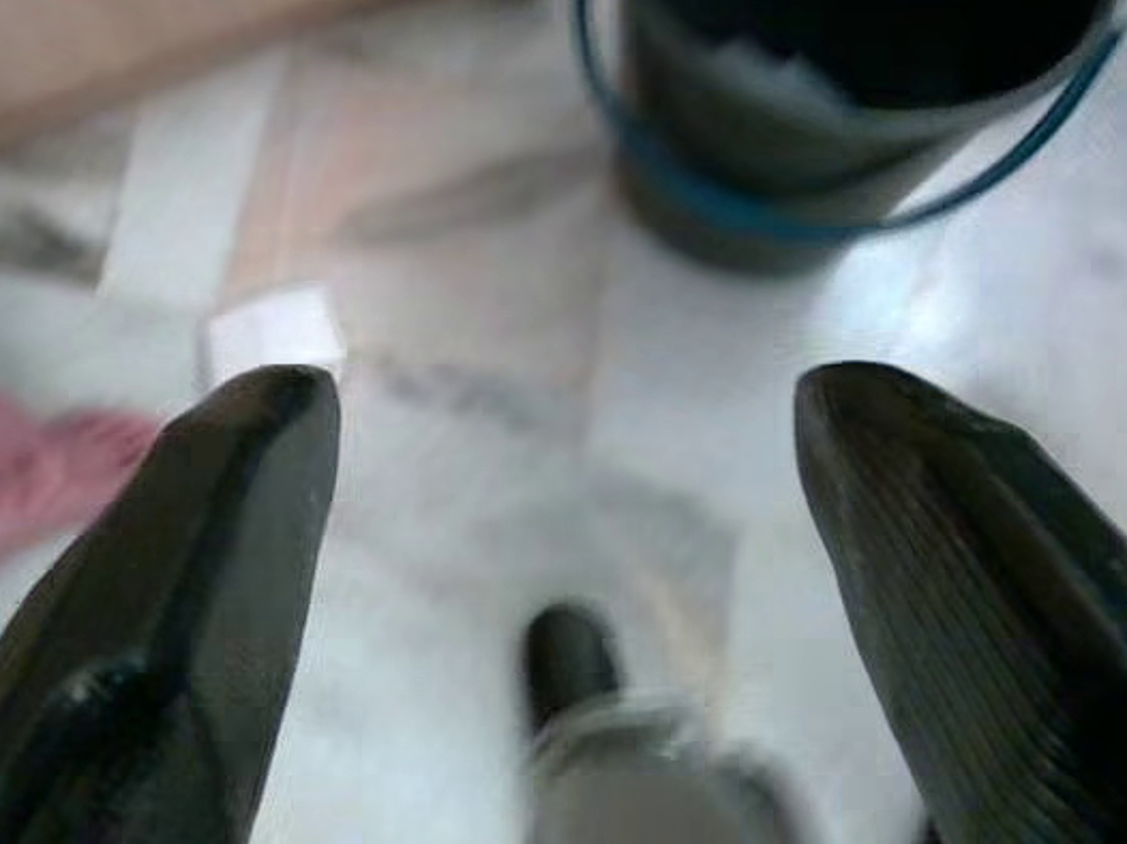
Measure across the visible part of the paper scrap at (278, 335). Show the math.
Real size ≈ 11.2 cm
Edges: (204, 339), (341, 332)
Size in pixels = √((341 − 204)² + (339 − 332)²) = 137 px
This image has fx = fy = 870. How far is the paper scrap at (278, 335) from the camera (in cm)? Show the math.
Depth = focal length × real size / size in pixels = 870 × 11.2 / 137 = 71.1 cm
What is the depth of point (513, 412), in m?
0.68
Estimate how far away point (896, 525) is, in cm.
7.6
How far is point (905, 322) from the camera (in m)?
0.70
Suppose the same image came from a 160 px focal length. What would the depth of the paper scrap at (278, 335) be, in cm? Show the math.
Depth = focal length × real size / size in pixels = 160 × 11.2 / 137 = 13.1 cm
